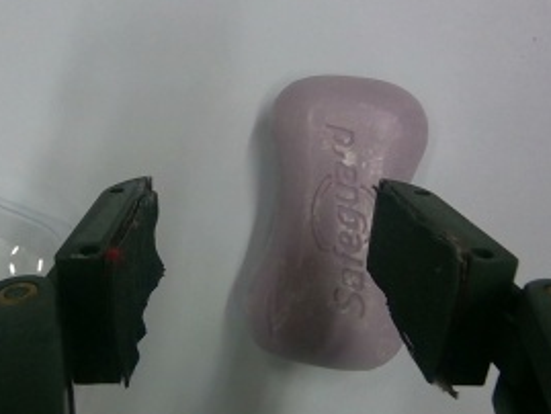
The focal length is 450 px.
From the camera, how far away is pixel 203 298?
6.39 inches

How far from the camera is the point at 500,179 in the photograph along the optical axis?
0.550 ft

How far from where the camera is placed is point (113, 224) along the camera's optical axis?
0.081 meters

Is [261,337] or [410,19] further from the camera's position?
[410,19]

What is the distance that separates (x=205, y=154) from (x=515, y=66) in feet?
0.385

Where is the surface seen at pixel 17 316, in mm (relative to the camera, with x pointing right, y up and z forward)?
(-38, -16, 61)

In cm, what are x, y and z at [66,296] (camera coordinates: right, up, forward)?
(-3.4, -1.5, 7.0)

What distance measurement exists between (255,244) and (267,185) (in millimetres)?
22

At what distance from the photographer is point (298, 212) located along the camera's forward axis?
0.448 ft

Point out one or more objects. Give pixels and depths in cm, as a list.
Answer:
- lilac soap bar (330, 230): 13.4 cm

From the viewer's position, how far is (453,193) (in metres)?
0.167

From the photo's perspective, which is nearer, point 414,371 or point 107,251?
point 107,251

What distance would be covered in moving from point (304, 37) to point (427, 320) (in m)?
0.123

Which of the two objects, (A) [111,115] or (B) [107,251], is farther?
(A) [111,115]

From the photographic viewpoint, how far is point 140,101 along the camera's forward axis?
0.550 ft

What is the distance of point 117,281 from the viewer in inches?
2.90

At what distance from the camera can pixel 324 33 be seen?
0.560 ft

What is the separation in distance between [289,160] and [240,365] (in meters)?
0.076
